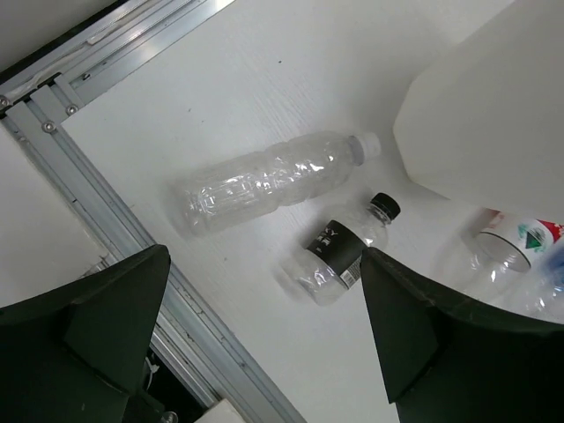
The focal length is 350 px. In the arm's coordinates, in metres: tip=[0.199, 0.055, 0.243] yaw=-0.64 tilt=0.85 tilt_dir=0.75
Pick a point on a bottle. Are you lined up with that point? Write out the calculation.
Bottle: at (243, 189)
Going straight down, the gripper lands at: (230, 219)
Error right in the picture ≈ 0.012 m
Error up in the picture ≈ 0.033 m
Picture right, in the arm's axes = (cos(yaw), sin(yaw)) = (cos(-0.64), sin(-0.64)) = (0.802, -0.597)
Picture up, in the arm's axes = (-sin(yaw), cos(yaw)) = (0.597, 0.802)
Move = error right * picture right + error up * picture up = 0.012 * (0.802, -0.597) + 0.033 * (0.597, 0.802) = (0.029, 0.019) m
New position = tip + move = (0.199, 0.055) + (0.029, 0.019) = (0.228, 0.074) m
Distance to move = sqrt(0.029^2 + 0.019^2) = 0.035 m
Lined up (within 0.02 m)? 0.035 >= 0.02, so no
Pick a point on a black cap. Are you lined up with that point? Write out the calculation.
Black cap: at (382, 200)
Going straight down, the gripper lands at: (230, 219)
Error right in the picture ≈ 0.159 m
Error up in the picture ≈ 0.021 m
Picture right, in the arm's axes = (cos(yaw), sin(yaw)) = (cos(-0.64), sin(-0.64)) = (0.802, -0.597)
Picture up, in the arm's axes = (-sin(yaw), cos(yaw)) = (0.597, 0.802)
Move = error right * picture right + error up * picture up = 0.159 * (0.802, -0.597) + 0.021 * (0.597, 0.802) = (0.140, -0.078) m
New position = tip + move = (0.199, 0.055) + (0.140, -0.078) = (0.339, -0.023) m
Distance to move = sqrt(0.140^2 + (-0.078)^2) = 0.160 m
Lined up (within 0.02 m)? 0.160 >= 0.02, so no
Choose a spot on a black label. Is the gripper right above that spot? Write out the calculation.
Black label: at (336, 246)
Going straight down, the gripper lands at: (230, 219)
Error right in the picture ≈ 0.102 m
Error up in the picture ≈ -0.024 m
Picture right, in the arm's axes = (cos(yaw), sin(yaw)) = (cos(-0.64), sin(-0.64)) = (0.802, -0.597)
Picture up, in the arm's axes = (-sin(yaw), cos(yaw)) = (0.597, 0.802)
Move = error right * picture right + error up * picture up = 0.102 * (0.802, -0.597) + (-0.024) * (0.597, 0.802) = (0.067, -0.080) m
New position = tip + move = (0.199, 0.055) + (0.067, -0.080) = (0.266, -0.025) m
Distance to move = sqrt(0.067^2 + (-0.080)^2) = 0.104 m
Lined up (within 0.02 m)? 0.104 >= 0.02, so no
